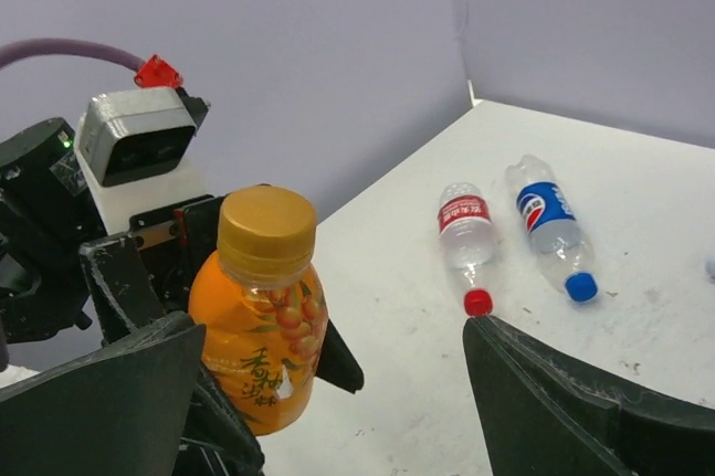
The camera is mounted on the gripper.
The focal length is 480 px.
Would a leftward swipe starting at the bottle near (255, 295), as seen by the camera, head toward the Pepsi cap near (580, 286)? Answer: No
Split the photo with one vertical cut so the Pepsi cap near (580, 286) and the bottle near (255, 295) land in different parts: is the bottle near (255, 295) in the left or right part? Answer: Left
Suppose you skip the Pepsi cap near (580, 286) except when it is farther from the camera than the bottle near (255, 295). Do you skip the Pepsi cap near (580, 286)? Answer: No
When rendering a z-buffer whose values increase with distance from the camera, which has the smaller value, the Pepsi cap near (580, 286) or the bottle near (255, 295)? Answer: The bottle
